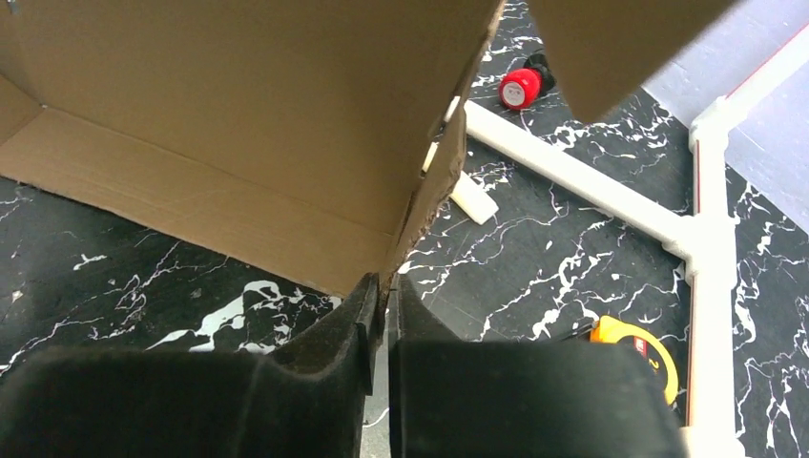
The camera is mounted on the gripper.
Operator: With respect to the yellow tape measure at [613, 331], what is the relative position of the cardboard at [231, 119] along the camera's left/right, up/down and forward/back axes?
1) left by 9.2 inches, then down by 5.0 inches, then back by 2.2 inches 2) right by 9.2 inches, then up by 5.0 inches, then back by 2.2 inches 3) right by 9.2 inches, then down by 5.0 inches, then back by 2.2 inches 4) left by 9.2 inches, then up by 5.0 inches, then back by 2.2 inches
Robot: 4
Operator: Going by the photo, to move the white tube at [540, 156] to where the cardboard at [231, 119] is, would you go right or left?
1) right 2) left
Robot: 2
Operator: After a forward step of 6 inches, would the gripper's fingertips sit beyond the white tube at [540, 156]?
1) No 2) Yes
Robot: 1
